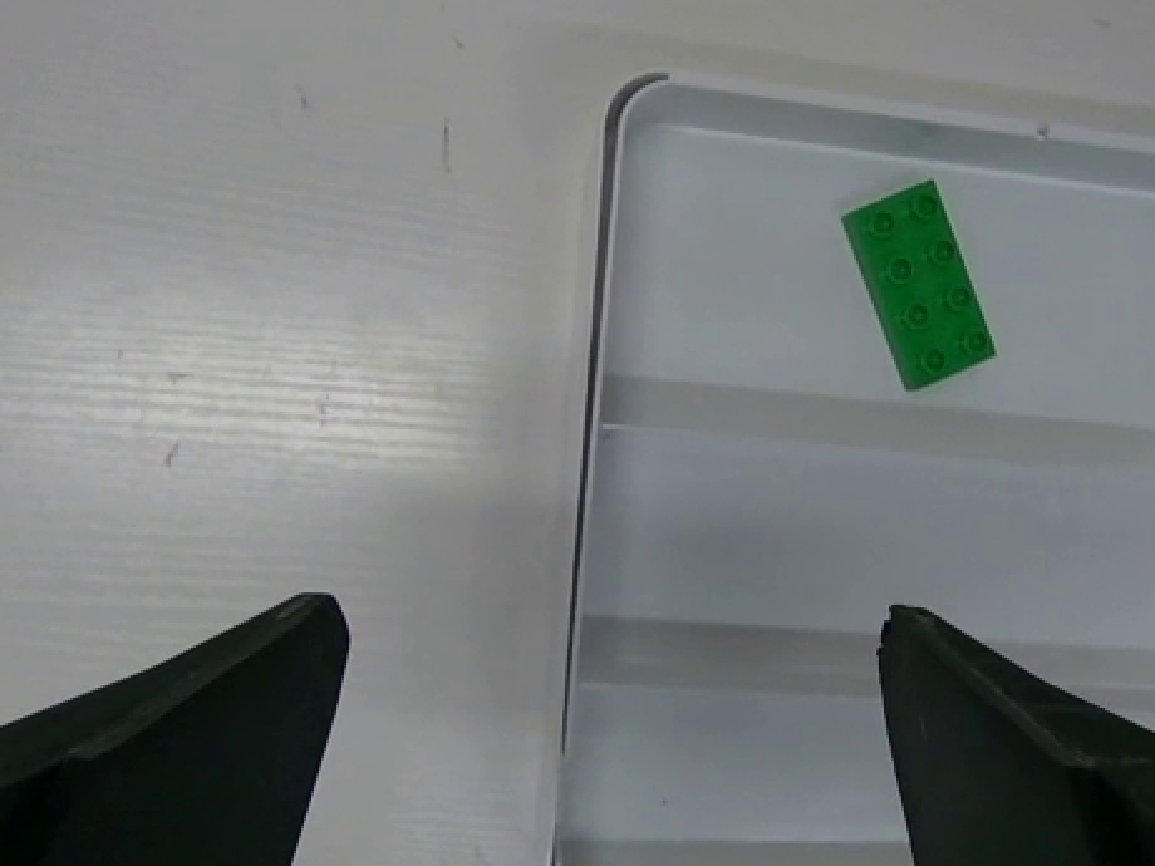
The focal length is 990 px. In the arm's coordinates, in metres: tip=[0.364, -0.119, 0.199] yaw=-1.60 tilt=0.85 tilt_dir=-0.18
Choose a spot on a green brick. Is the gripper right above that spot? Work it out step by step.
Green brick: at (907, 252)
Spot straight below the gripper: (536, 536)
Gap right in the picture ≈ 0.121 m
Gap up in the picture ≈ 0.096 m
Picture right, in the arm's axes = (cos(yaw), sin(yaw)) = (cos(-1.60), sin(-1.60)) = (-0.029, -1.000)
Picture up, in the arm's axes = (-sin(yaw), cos(yaw)) = (1.000, -0.029)
Move = gap right × picture right + gap up × picture up = 0.121 × (-0.029, -1.000) + 0.096 × (1.000, -0.029) = (0.092, -0.124) m
Target = tip + move = (0.364, -0.119) + (0.092, -0.124) = (0.456, -0.243) m
Length of the move = √(0.092² + (-0.124)²) = 0.154 m
Lined up (within 0.02 m)? 0.154 ≥ 0.02, so no
